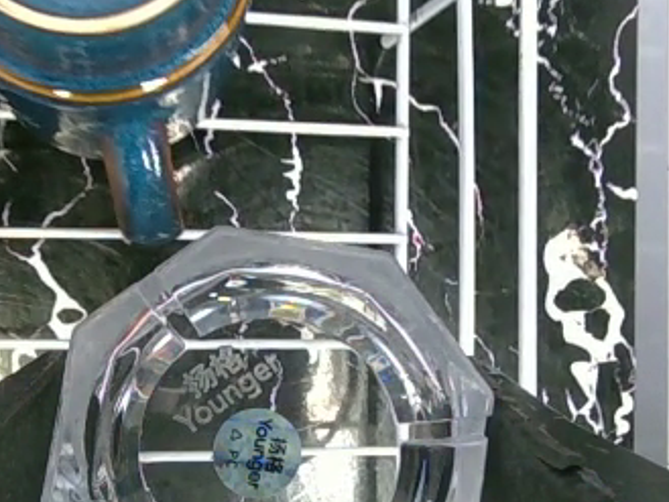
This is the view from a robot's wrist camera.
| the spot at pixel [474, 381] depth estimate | 117 millimeters |
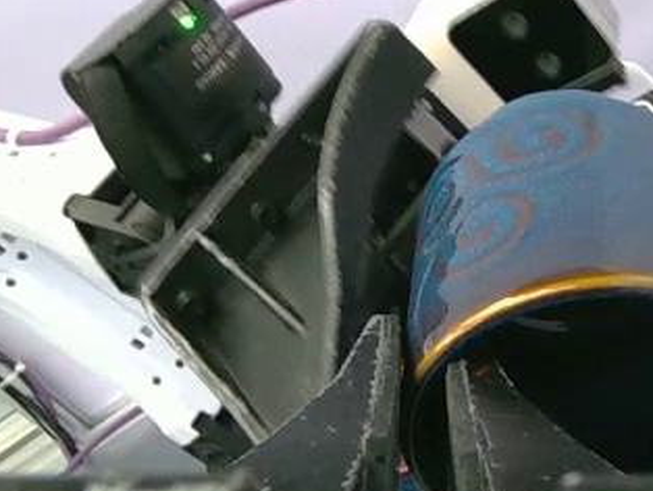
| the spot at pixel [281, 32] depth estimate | 777 millimeters |
